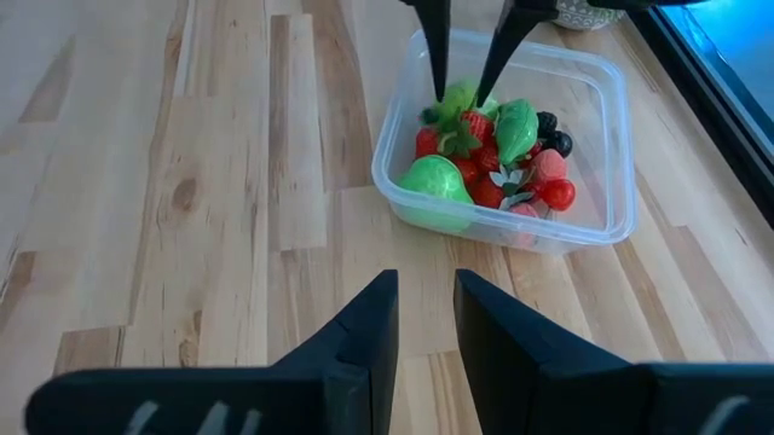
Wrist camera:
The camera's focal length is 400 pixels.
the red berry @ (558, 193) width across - 2.6 centimetres
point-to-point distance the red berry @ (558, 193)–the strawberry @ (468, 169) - 7.2 centimetres
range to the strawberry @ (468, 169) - 30.3 centimetres
